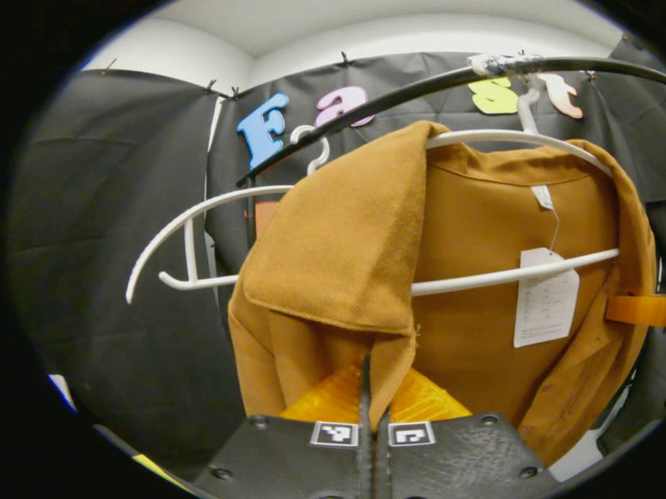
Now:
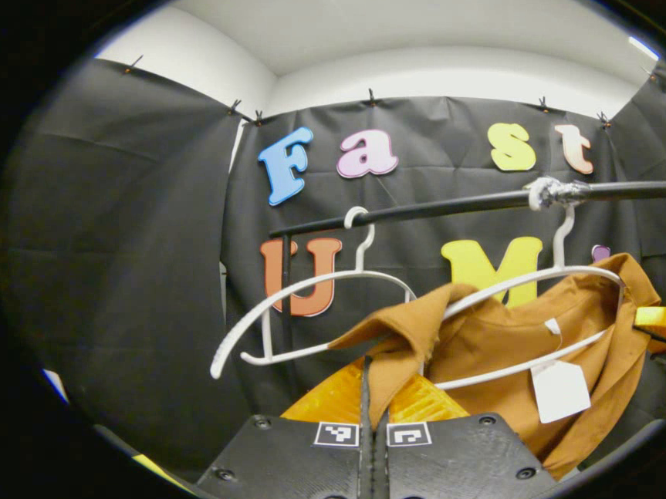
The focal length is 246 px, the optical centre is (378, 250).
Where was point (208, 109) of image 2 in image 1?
[184, 91]
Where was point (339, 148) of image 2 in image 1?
[316, 107]
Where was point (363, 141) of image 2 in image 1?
[339, 98]
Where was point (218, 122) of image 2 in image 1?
[195, 101]
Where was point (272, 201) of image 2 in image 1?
[252, 166]
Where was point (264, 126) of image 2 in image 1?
[241, 99]
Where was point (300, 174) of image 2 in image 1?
[278, 136]
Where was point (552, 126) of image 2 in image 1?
[536, 74]
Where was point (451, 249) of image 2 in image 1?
hidden
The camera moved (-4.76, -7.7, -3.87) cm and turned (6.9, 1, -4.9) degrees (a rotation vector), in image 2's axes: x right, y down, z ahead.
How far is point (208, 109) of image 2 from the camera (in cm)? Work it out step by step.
Same point in image 1: (184, 91)
Lens distortion: too large to triangulate
Depth ≈ 65.6 cm
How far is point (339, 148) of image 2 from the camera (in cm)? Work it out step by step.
Same point in image 1: (316, 107)
Lens distortion: too large to triangulate
Depth ≈ 79.5 cm
